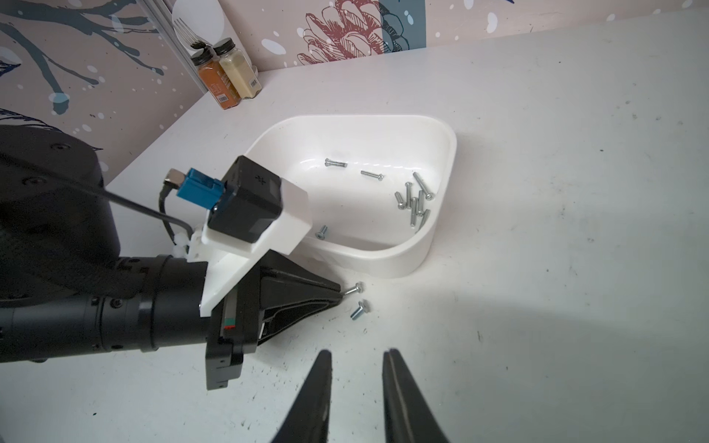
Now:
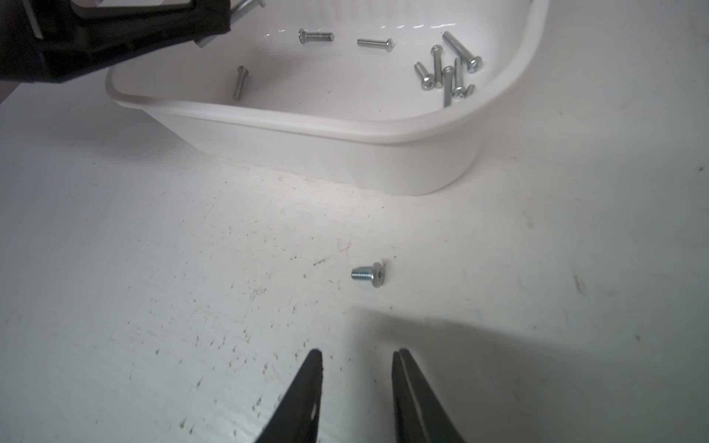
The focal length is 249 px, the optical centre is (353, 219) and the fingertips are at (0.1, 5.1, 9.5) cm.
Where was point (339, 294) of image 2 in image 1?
[345, 339]
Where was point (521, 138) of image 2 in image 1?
[454, 245]
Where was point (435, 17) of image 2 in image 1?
[409, 161]
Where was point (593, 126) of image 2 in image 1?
[495, 240]
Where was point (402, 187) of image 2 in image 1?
[387, 275]
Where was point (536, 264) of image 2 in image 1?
[458, 324]
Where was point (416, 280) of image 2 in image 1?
[390, 332]
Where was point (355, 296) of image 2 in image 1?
[353, 341]
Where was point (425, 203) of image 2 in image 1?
[398, 283]
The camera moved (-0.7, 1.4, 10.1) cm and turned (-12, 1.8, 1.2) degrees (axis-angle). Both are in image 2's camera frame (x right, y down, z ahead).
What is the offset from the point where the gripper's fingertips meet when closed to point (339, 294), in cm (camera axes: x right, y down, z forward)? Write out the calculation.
In image 1: (345, 339)
Lens distortion: small, but non-square pixels can throw off triangulation
Depth ≈ 13.5 cm
Right of the camera ≈ -0.8 cm
Down from the camera ≈ 3.8 cm
Offset = (right, down, depth) − fingertips = (-0.8, 3.8, 13.5) − (0.1, 5.1, 9.5) = (-0.9, -1.3, 4.0) cm
Between the fingers? no
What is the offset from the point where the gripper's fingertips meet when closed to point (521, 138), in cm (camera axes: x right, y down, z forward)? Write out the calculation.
In image 1: (454, 245)
Lens distortion: small
With the camera's turn undone = (454, 245) rotated by (12, -1.8, -1.2) degrees = (445, 191)
Shift in x = 445 − 521 = -76 px
Pixels from centre = 445 − 353 = 92 px
Depth = (focal length × move right − pixels from centre × move ahead) / shift = (249 × (-0.7) − 92 × 10.1) / (-76) = (-174.3 − 929.2) / (-76) = -1103.5 / (-76) = 14.5 cm
Right of the camera ≈ 9.8 cm
Down from the camera ≈ -4.4 cm
Offset = (right, down, depth) − fingertips = (9.8, -4.4, 14.5) − (0.1, 5.1, 9.5) = (9.7, -9.5, 5.0) cm
Between the fingers? no
